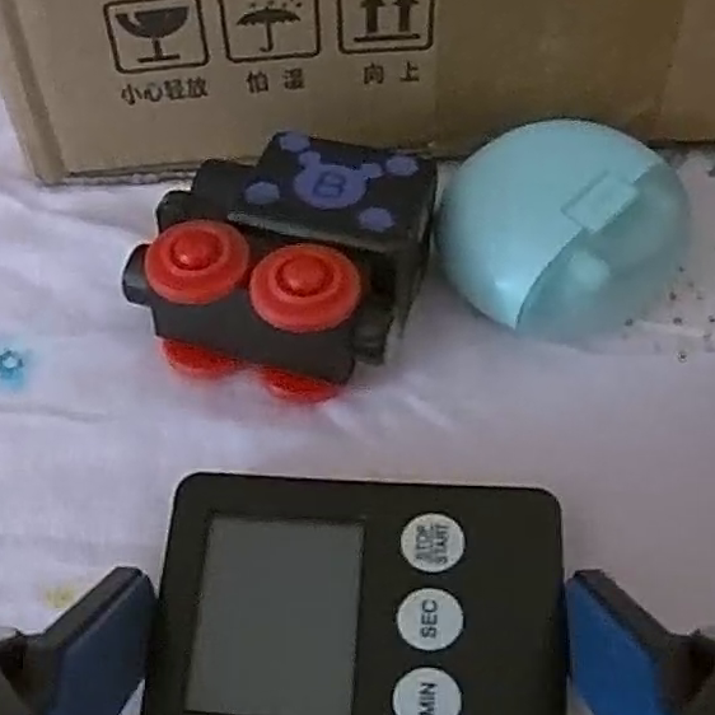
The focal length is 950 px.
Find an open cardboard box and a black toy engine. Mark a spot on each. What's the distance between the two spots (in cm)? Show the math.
Open cardboard box: at (498, 18), depth ≈ 19.0 cm
Black toy engine: at (290, 288), depth ≈ 16.5 cm
Gap in the image plane ≈ 7.3 cm
Depth gap = 19.0 - 16.5 = 2.5 cm
Straight-line distance = √(gap in the image plane² + depth gap²) = √(7.3² + 2.5²) = 7.7 cm
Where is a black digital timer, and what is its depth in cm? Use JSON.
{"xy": [351, 627], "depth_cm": 14.6}
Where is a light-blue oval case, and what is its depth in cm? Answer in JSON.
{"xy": [564, 227], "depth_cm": 18.4}
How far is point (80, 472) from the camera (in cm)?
17.6
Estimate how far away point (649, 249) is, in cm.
18.8
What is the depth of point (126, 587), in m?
0.138
